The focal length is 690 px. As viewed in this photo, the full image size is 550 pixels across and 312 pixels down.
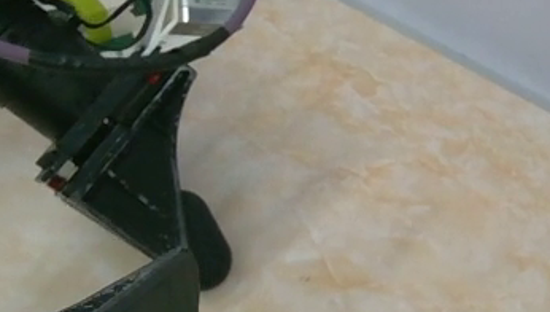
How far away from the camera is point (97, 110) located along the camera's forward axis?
0.397 m

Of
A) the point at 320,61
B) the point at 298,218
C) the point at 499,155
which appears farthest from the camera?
the point at 320,61

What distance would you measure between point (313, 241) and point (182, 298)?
35.5 centimetres

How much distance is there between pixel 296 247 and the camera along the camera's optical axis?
1.593 ft

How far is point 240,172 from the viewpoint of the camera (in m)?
0.533

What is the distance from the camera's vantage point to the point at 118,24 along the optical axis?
2.074ft

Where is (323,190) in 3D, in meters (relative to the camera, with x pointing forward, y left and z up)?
(0.520, -0.038, -0.026)

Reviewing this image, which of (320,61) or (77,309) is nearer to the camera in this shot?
(77,309)

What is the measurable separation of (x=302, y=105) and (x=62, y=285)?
9.02 inches

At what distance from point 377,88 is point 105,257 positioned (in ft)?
0.854

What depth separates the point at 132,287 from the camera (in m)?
0.120

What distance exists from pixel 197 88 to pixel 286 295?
21.1 cm

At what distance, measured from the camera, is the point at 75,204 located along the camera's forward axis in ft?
1.291

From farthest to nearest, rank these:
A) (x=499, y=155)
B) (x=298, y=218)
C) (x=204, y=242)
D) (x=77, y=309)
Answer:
(x=499, y=155) → (x=298, y=218) → (x=204, y=242) → (x=77, y=309)

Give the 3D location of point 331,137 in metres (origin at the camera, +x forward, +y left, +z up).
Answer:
(0.556, -0.047, 0.015)

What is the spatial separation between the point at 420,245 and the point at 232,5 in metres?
0.208

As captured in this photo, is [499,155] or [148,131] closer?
[148,131]

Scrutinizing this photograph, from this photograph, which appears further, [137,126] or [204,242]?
[204,242]

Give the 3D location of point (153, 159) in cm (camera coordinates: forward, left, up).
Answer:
(41.8, 6.8, -0.2)

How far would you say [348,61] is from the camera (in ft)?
2.027

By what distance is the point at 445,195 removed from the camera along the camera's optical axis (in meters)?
0.515

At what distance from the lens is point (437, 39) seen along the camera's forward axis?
655 millimetres

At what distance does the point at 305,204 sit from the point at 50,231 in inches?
6.87
